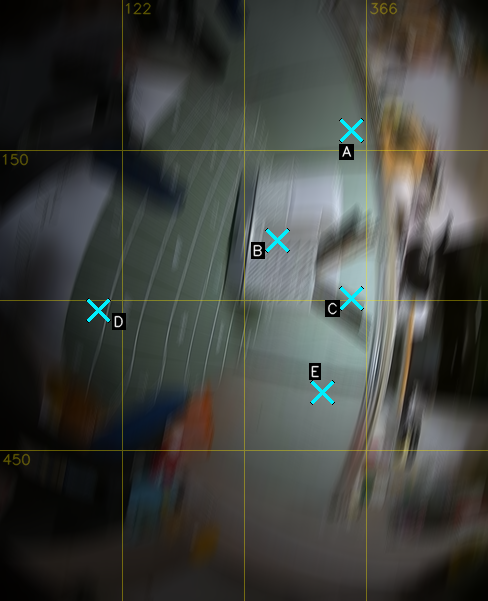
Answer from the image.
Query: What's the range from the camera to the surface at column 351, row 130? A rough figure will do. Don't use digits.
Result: Sixty-seven centimetres
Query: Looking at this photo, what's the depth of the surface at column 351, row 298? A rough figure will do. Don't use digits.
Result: Sixty-nine centimetres
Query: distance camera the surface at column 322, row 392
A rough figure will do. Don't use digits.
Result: Sixty-three centimetres
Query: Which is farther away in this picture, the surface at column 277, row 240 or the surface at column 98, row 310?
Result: The surface at column 277, row 240
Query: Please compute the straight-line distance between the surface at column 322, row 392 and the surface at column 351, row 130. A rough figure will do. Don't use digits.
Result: Ninety-seven centimetres
